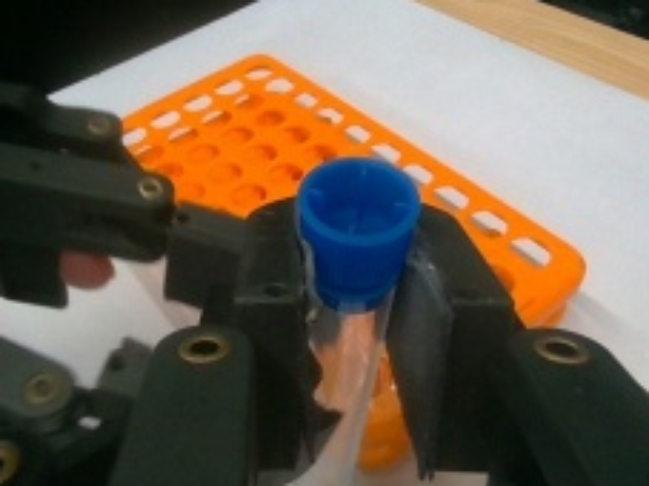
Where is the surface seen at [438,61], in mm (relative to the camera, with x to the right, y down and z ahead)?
(83, -133, 457)

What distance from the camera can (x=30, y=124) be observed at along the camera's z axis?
13.7cm

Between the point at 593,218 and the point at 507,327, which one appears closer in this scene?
the point at 507,327

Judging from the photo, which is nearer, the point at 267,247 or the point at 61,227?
the point at 267,247

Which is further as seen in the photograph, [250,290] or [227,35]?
[227,35]

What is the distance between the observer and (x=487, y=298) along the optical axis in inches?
2.96

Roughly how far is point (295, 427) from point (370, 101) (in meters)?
0.37

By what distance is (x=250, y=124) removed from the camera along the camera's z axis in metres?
0.34

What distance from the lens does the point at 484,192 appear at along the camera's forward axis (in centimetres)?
29.0

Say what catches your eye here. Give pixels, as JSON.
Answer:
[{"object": "blue cap", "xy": [358, 230]}]

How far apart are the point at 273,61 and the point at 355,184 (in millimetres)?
329

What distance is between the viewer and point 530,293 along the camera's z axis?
25.0cm

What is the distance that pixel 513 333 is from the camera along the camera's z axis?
7.6 centimetres

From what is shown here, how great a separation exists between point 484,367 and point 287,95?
30.2 centimetres

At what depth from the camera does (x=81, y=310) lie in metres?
0.33

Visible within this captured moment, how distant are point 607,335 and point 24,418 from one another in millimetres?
263

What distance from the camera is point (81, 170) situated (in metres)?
0.13

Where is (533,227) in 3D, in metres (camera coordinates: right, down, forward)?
(0.089, -0.007, 0.274)
